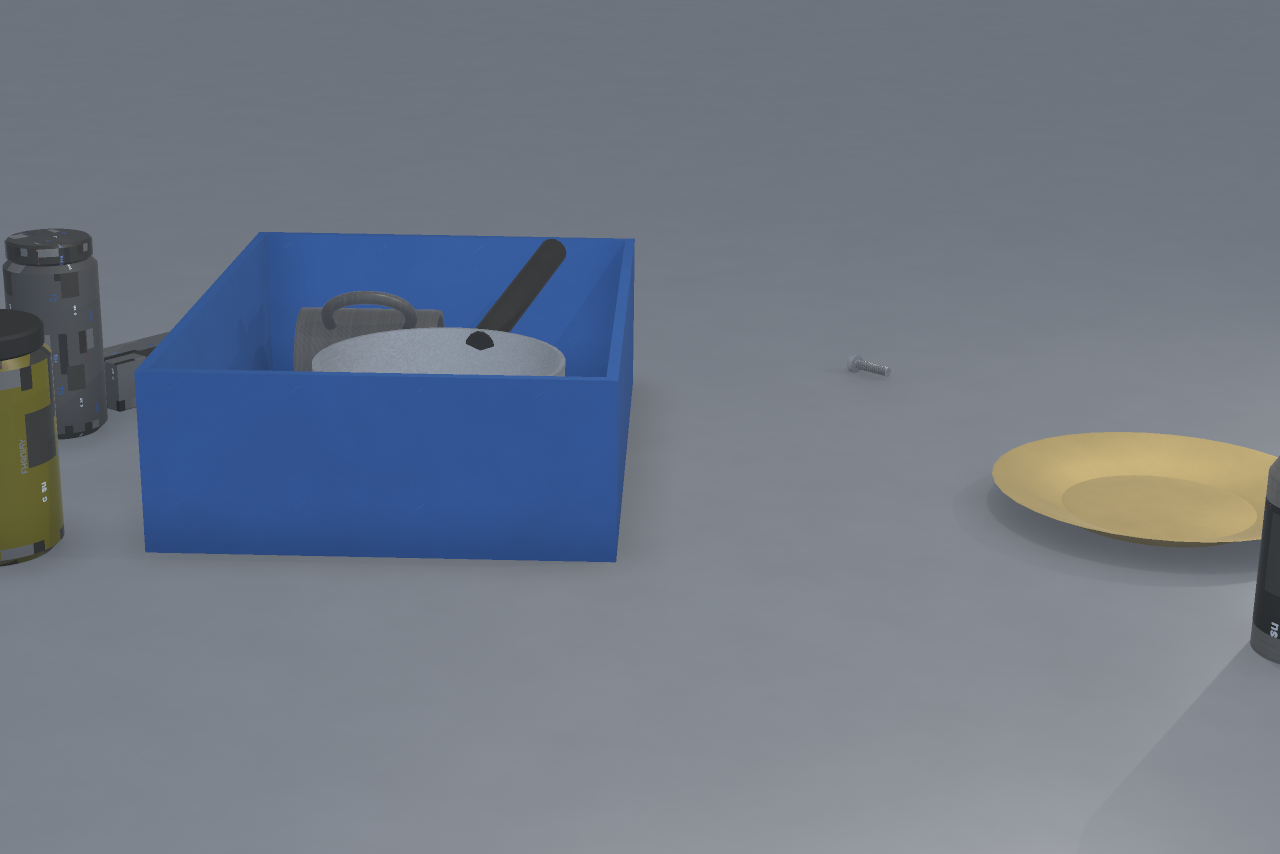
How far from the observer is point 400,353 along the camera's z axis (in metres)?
1.504

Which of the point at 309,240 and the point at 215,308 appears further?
the point at 309,240

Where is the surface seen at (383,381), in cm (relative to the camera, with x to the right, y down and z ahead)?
(-15.9, -2.8, 131.3)

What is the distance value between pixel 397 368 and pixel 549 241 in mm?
199

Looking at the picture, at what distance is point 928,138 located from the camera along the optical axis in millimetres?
2841

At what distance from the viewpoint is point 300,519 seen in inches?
52.85

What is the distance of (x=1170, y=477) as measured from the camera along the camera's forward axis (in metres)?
1.506

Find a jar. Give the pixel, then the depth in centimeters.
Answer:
(69, 316), 153.8 centimeters

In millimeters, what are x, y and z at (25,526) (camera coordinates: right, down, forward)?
(-382, 62, 1321)

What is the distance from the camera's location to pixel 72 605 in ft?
4.158

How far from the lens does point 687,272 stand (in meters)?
2.095

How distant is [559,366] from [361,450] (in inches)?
6.31

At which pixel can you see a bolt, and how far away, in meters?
(859,365), 1.756 meters

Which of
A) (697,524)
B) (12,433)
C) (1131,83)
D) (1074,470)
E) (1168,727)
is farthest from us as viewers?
(1131,83)

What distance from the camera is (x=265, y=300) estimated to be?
1688mm

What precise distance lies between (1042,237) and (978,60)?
54.03 inches

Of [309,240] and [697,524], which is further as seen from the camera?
[309,240]

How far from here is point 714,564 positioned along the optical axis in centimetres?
134.5

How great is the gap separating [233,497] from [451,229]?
3.163 feet
